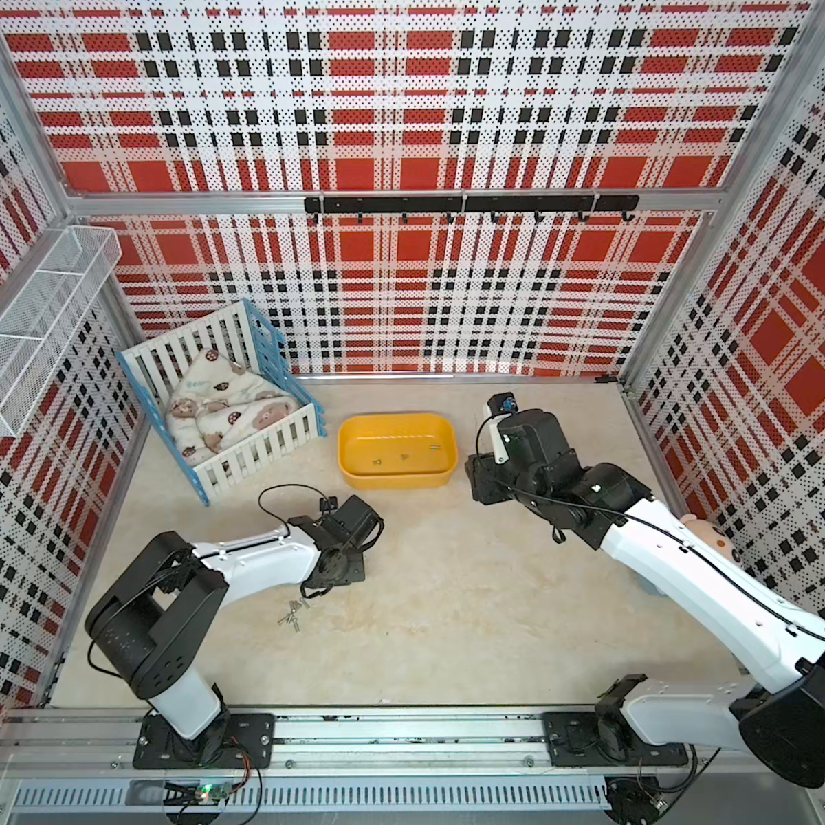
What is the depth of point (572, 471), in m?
0.578
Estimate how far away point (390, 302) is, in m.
1.135
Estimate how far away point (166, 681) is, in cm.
46.7
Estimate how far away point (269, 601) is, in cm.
90.2
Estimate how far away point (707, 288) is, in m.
1.001
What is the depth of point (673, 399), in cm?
110.9
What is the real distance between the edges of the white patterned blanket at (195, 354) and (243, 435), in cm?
21.6
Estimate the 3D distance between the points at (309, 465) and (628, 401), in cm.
78.2
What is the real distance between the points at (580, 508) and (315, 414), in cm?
65.2
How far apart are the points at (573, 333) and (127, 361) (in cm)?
99.2
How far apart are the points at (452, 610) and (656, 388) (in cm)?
73.2
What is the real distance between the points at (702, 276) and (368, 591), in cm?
90.5
